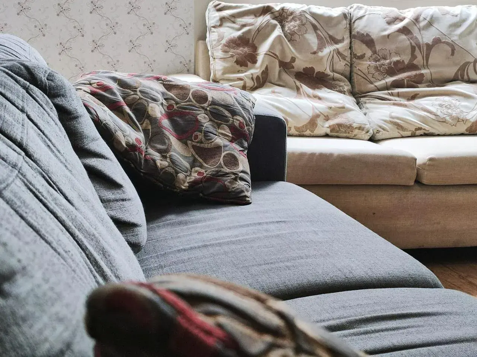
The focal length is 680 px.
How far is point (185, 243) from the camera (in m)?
1.547
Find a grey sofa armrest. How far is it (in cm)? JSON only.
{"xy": [268, 145], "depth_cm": 196.6}
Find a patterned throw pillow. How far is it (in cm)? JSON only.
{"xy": [175, 130], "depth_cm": 176.4}
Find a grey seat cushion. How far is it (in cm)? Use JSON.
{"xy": [274, 244], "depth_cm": 154.8}
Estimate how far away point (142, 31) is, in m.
2.813
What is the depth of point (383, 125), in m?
2.596
